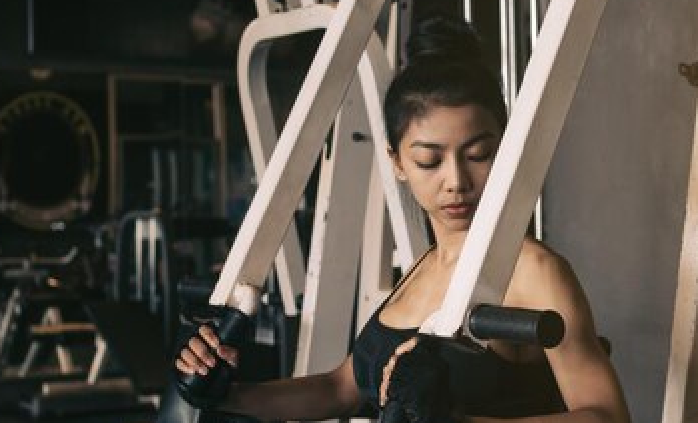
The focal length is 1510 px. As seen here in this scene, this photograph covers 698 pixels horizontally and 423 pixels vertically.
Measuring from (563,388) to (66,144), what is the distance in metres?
10.4

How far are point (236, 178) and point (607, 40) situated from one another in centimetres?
828

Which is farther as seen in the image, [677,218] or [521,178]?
[677,218]

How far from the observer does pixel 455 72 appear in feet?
7.16

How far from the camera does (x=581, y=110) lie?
11.7 feet

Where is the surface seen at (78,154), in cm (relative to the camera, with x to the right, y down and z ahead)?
(-215, -45, 1218)

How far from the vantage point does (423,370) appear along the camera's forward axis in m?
1.79

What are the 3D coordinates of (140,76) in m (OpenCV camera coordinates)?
(-1.43, -0.93, 10.46)

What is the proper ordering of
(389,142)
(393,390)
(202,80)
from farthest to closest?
(202,80)
(389,142)
(393,390)

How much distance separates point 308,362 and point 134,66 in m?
5.43

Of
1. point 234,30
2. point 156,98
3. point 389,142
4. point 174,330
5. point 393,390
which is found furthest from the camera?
point 156,98

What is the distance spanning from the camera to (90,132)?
12.3 meters

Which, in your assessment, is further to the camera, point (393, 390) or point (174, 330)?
point (174, 330)

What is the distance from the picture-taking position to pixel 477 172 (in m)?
2.15

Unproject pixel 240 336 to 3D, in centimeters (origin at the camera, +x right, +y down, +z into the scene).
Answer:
(-16, 19, 230)

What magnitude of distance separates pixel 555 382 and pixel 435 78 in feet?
1.54

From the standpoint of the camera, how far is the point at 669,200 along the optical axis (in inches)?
130

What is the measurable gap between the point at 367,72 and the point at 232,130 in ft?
28.8

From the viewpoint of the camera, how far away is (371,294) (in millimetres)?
3140

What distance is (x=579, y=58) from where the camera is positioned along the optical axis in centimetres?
194

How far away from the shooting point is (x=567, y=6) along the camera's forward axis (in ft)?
6.28

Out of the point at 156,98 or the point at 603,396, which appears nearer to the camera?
the point at 603,396

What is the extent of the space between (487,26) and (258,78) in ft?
5.48
